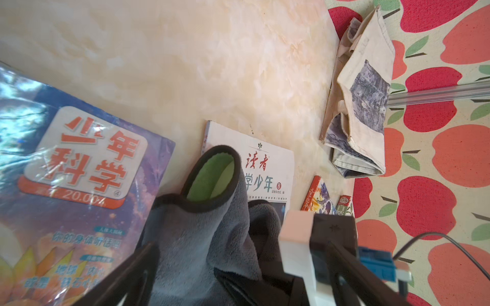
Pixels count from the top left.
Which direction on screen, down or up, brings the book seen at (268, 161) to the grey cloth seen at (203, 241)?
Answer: Down
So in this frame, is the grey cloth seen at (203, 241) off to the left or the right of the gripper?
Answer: Left
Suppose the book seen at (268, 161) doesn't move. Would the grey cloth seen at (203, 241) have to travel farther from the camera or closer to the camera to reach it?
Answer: Farther
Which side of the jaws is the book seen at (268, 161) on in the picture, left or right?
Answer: Right
